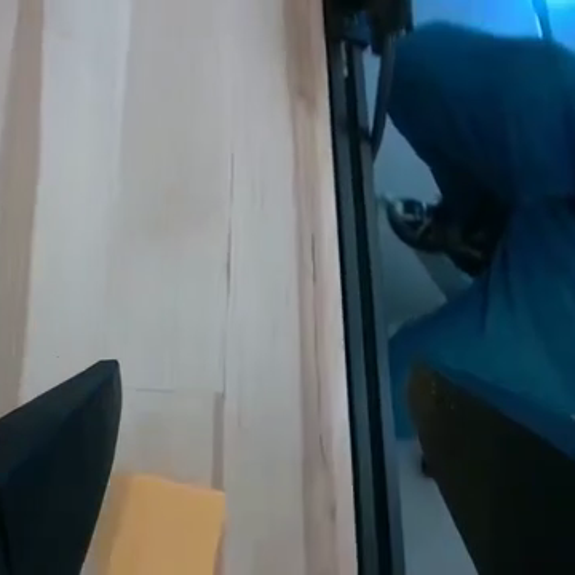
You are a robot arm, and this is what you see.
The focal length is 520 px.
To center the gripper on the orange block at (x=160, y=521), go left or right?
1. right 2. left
2
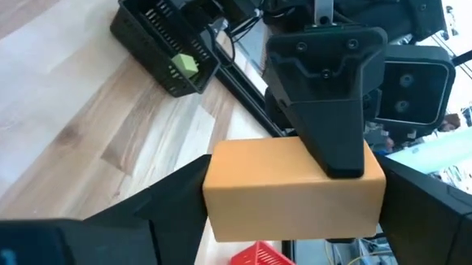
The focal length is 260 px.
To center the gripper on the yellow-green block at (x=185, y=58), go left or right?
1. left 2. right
1
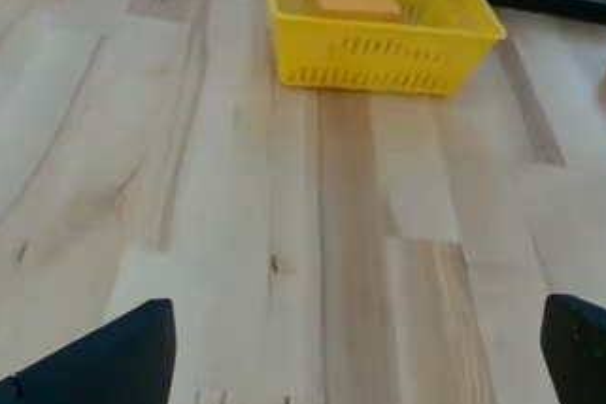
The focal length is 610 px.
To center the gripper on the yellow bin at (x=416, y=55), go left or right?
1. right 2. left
1
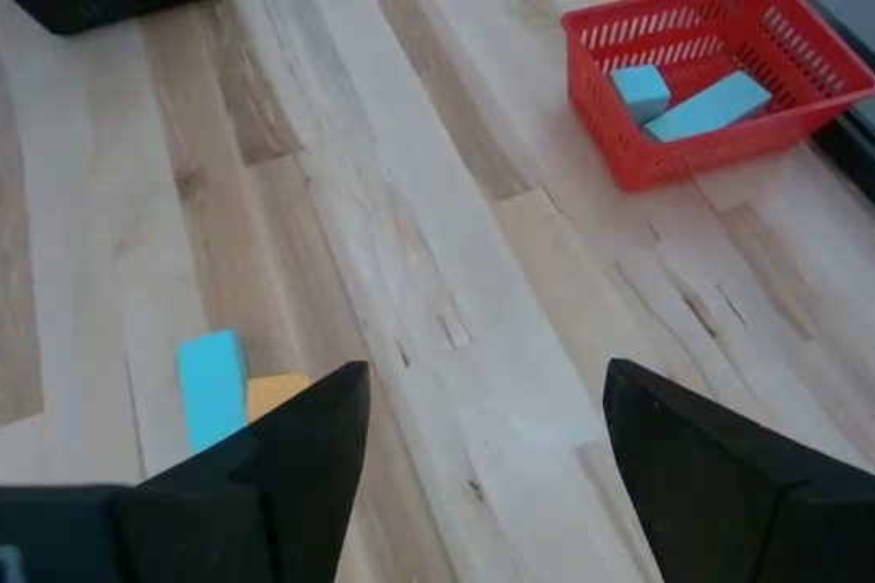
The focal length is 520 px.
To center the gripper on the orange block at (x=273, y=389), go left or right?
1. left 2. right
1
